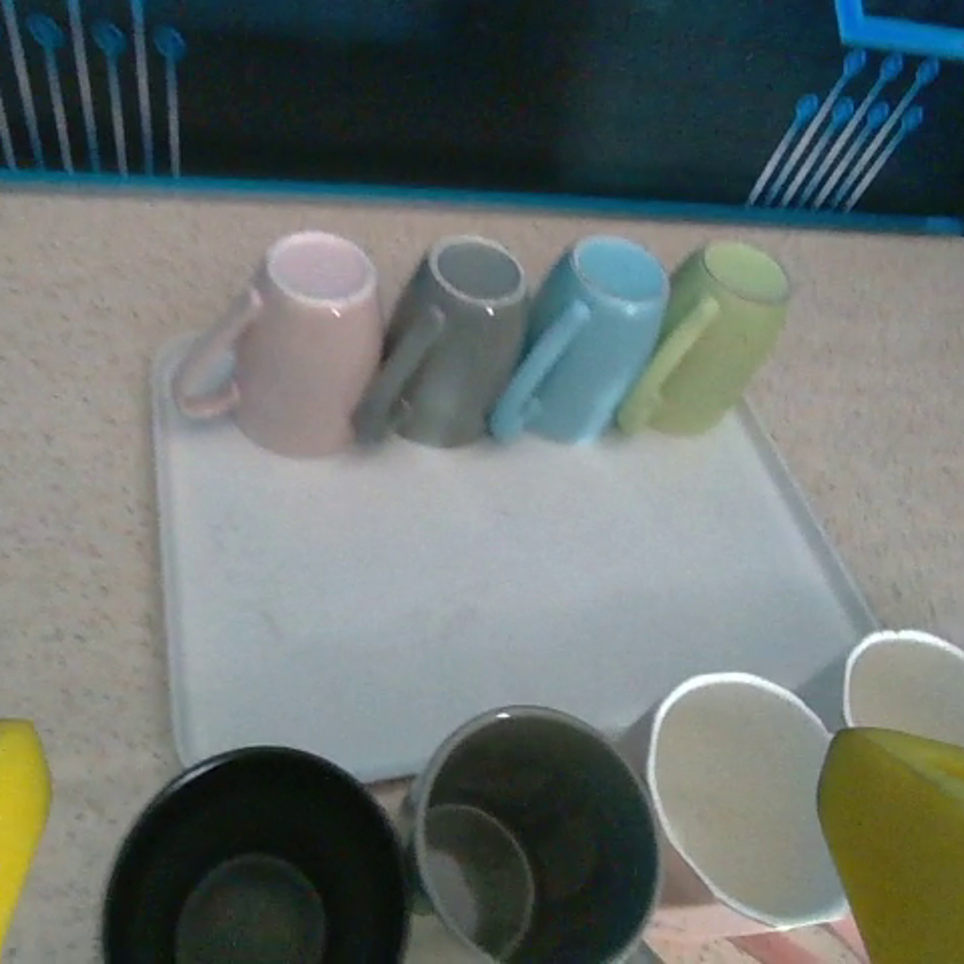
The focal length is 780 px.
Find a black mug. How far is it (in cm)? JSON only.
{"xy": [256, 884], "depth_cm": 30.7}
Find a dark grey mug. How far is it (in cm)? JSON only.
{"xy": [537, 844], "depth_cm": 32.1}
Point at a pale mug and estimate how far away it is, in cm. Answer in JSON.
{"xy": [752, 794], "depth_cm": 29.6}
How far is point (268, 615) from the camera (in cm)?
37.8
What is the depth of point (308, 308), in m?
0.362
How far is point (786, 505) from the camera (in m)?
0.489
